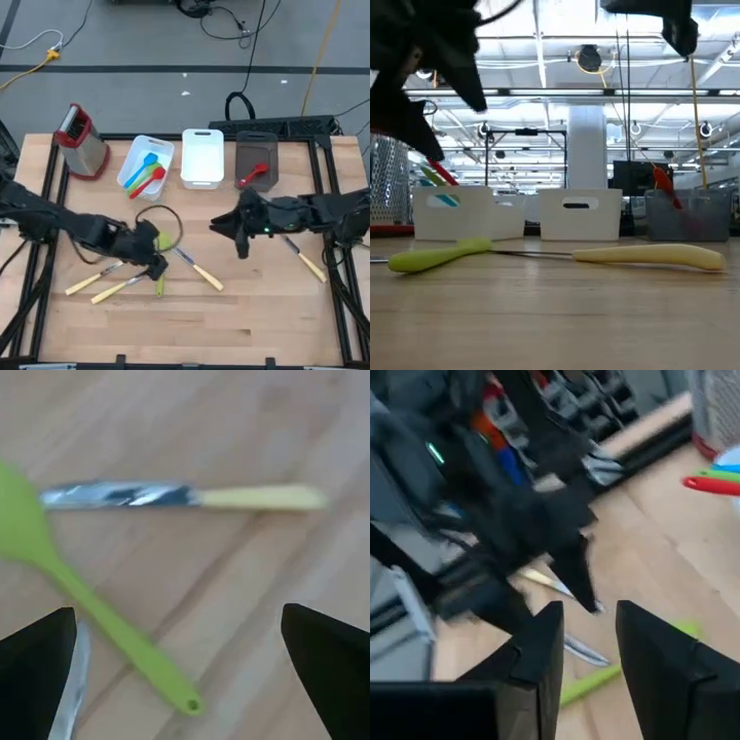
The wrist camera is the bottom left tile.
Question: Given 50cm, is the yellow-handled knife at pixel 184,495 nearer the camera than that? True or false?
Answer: True

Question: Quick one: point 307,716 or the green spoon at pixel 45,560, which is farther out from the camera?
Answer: Point 307,716

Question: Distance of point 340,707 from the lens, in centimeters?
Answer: 8.4cm

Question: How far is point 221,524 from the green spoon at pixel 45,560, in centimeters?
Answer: 12.2cm

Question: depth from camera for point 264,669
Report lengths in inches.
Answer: 9.7in

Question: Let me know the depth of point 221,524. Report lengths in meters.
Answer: 0.239m

